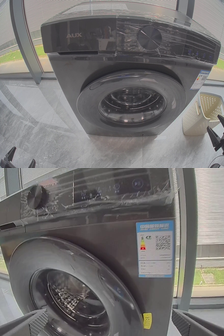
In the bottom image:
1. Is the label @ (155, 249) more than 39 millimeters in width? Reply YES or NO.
YES
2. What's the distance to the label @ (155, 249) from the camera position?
Its depth is about 234 millimeters.
